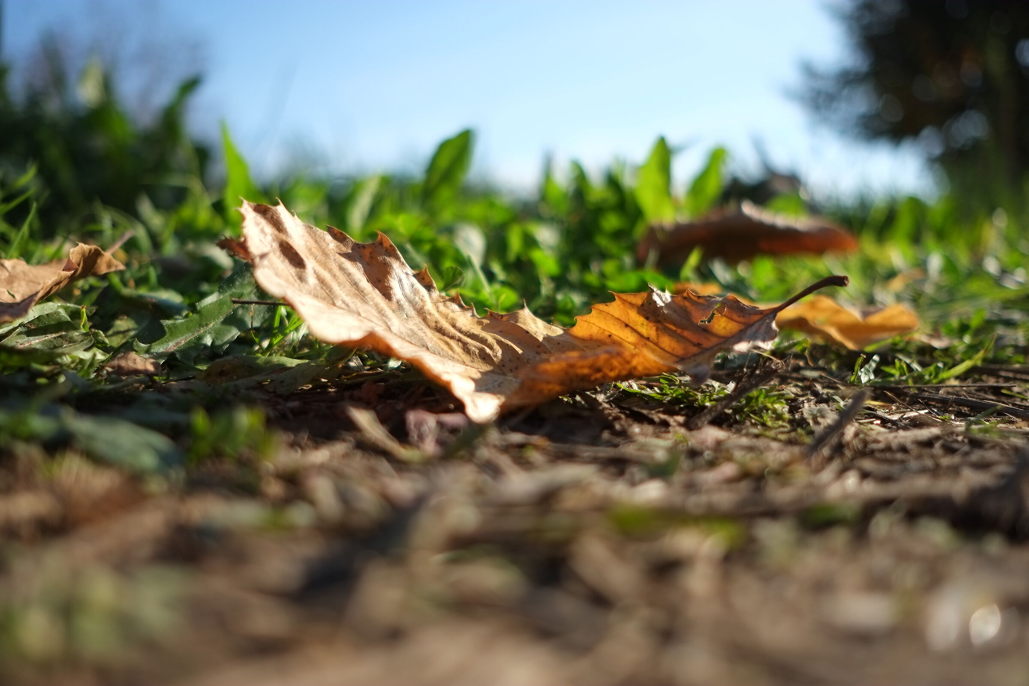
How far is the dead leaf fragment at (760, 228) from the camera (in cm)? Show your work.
Endpoints: (637, 256), (851, 233)
Actual size ≈ 8.8 cm
Size in pixels = √((851 − 637)² + (256 − 233)²) = 215 px
Focal length ≈ 1000 px
Depth = focal length × actual size ÷ size in pixels = 1000 × 8.8 ÷ 215 = 40.9 cm
